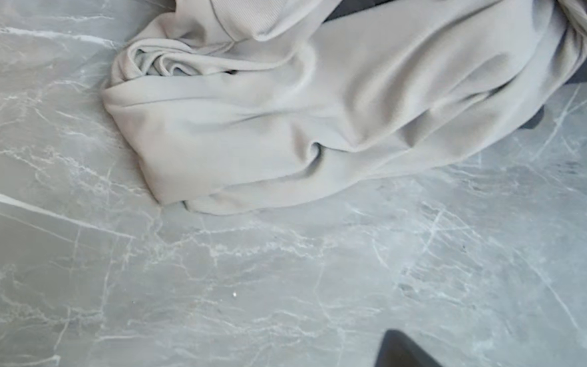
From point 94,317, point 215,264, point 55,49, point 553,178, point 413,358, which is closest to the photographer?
point 413,358

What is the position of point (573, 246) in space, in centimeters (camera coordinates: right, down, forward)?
(15.6, 2.9, 33.3)

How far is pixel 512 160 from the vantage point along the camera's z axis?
34.9cm

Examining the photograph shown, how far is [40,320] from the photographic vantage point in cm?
22.7

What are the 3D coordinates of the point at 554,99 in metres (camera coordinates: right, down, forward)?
(0.176, -0.060, 0.380)

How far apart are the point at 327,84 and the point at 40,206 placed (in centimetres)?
20.1

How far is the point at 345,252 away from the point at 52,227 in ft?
0.569

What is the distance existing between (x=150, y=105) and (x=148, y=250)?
0.080 m

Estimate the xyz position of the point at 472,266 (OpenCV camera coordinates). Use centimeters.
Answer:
(9.6, 4.1, 31.0)

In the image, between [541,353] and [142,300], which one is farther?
[541,353]

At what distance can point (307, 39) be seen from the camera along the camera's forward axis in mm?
308

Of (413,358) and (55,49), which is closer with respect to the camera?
(413,358)

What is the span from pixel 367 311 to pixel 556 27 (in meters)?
0.192

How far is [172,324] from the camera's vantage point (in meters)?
0.248

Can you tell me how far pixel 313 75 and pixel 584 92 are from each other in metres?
0.202

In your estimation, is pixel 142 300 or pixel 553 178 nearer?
pixel 142 300

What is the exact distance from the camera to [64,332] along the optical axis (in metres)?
0.230

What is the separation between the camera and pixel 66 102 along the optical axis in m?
0.276

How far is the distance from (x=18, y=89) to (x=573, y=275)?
1.175ft

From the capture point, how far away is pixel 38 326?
226mm

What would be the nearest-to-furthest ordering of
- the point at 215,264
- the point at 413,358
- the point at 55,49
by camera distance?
the point at 413,358 < the point at 215,264 < the point at 55,49

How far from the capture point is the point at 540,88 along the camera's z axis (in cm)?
32.2

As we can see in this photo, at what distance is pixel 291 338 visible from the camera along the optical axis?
0.868 feet
